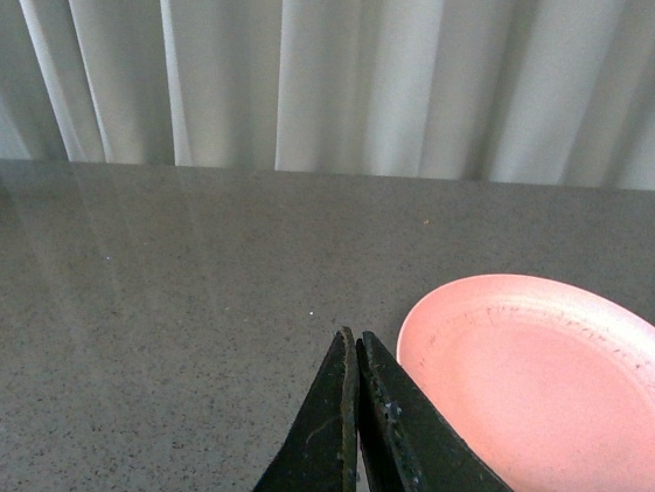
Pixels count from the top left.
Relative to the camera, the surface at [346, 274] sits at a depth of 48.4 centimeters.
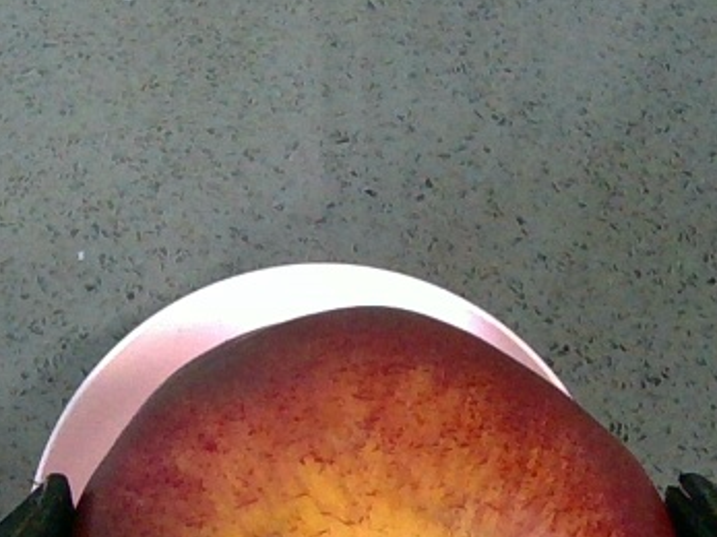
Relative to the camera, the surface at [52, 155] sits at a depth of 27.1 centimeters.
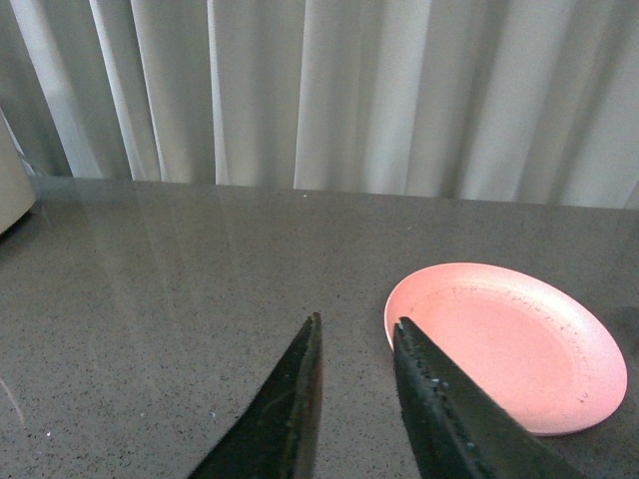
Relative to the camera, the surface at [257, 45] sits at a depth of 62.0 centimeters.
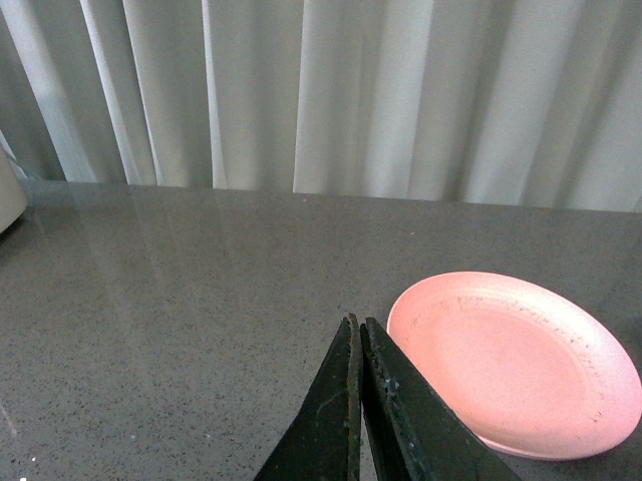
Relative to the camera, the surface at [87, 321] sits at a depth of 45.0 centimeters.
